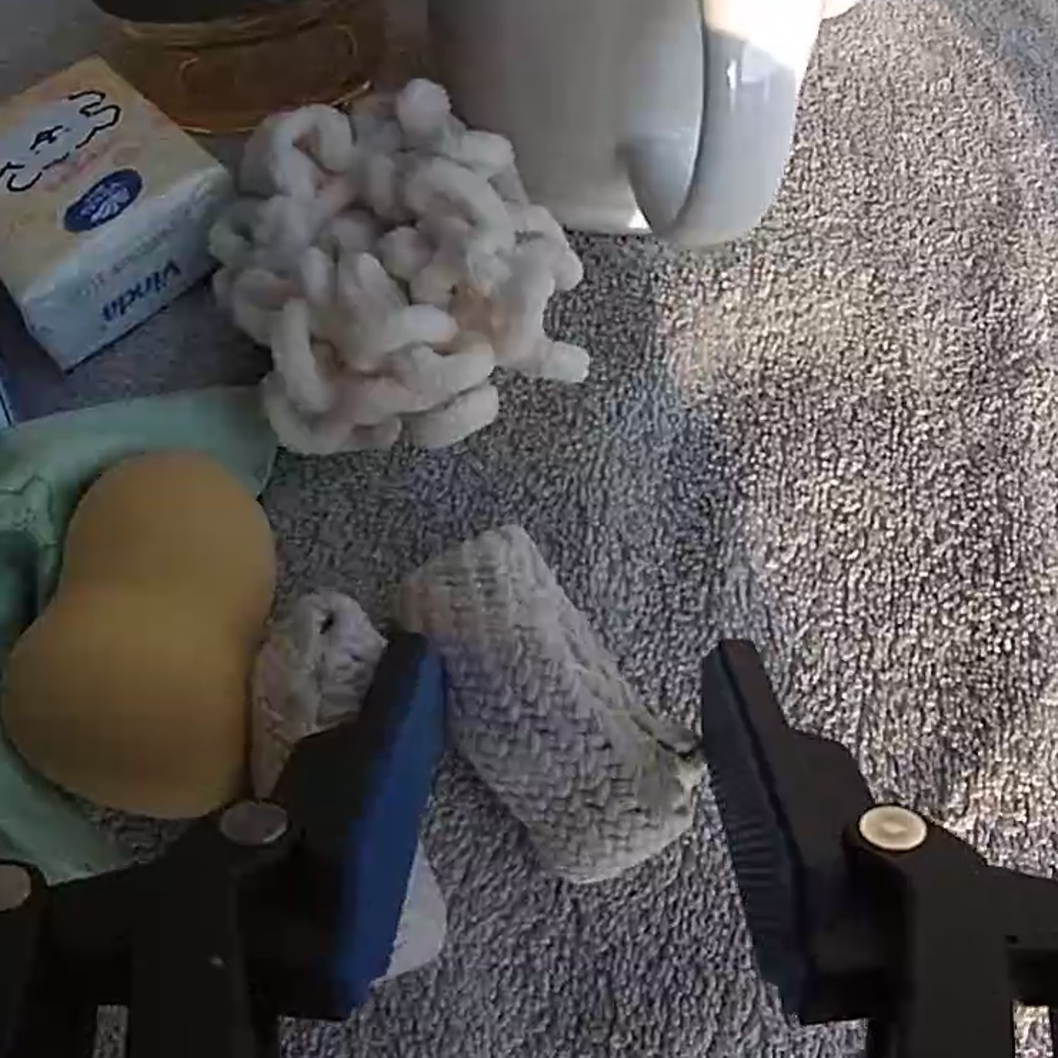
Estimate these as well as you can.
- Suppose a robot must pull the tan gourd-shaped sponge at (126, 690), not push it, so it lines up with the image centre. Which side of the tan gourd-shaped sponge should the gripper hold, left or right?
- right
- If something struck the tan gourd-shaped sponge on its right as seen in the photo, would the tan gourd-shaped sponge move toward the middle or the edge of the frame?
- the edge
